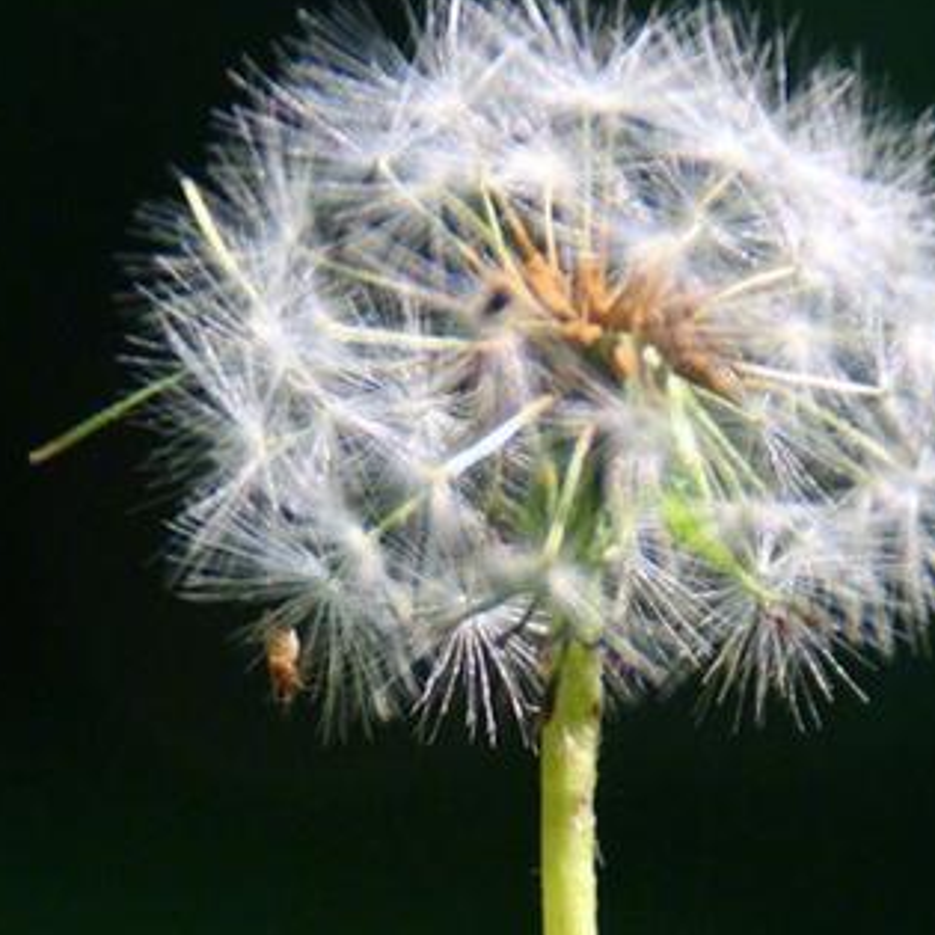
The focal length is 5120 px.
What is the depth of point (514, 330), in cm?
22.3
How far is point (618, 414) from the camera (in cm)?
22.0
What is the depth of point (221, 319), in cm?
24.9
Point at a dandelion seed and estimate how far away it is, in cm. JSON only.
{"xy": [580, 360], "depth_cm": 22.3}
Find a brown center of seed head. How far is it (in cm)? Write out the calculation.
Pixel: (607, 313)
Endpoints: (506, 262), (740, 384)
Size in the image = sqrt((740 - 506)^2 + (384 - 262)^2) = 264 px
Real size: about 1.2 cm
Distance from the camera = focal length * real size / size in the image = 5120 * 1.2 / 264 = 23.3 cm
